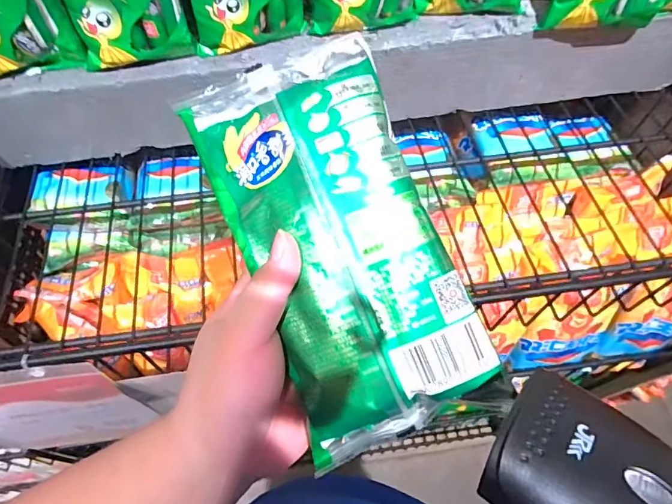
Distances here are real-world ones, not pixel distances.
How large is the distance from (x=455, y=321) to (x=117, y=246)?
0.413 metres

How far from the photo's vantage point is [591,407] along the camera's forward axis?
183 millimetres

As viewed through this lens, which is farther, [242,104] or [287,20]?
[287,20]

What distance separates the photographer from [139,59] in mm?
376

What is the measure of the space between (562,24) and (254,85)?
1.084 ft

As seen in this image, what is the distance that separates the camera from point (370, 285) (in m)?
0.206

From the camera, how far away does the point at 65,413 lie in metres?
0.340

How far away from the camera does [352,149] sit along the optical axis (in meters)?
0.212

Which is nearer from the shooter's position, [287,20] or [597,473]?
[597,473]

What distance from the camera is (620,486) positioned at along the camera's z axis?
6.34 inches

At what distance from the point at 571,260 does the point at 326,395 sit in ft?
1.321

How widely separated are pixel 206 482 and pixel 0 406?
0.657 feet

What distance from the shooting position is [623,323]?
55.3cm

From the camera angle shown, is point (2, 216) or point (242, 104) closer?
point (242, 104)

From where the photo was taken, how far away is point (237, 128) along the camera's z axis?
0.220 metres

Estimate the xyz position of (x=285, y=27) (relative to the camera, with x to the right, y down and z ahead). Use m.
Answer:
(-0.047, -0.205, 0.394)

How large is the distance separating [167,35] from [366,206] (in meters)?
0.286

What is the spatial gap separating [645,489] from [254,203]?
195 millimetres

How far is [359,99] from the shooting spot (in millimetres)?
217

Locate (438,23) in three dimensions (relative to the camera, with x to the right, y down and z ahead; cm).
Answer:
(9.6, -21.8, 42.2)

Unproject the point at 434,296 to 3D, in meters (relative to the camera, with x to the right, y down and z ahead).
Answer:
(0.046, 0.021, 0.209)

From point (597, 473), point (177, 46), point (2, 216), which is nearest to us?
point (597, 473)

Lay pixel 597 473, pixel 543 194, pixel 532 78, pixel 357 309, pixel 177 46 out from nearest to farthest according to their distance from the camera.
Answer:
pixel 597 473 < pixel 357 309 < pixel 177 46 < pixel 532 78 < pixel 543 194
